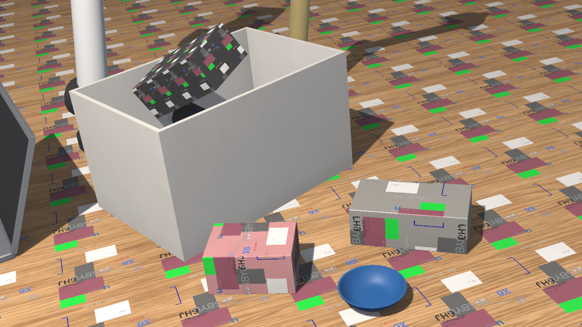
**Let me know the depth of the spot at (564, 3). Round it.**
Approx. 202 cm.

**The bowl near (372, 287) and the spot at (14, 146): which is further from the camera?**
The spot at (14, 146).

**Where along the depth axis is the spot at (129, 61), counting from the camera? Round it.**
Approx. 192 cm.

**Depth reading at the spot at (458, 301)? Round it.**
Approx. 94 cm.

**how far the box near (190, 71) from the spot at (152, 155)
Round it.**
Approx. 15 cm.

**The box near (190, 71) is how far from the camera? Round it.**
Approx. 107 cm.

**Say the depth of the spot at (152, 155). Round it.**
Approx. 101 cm.

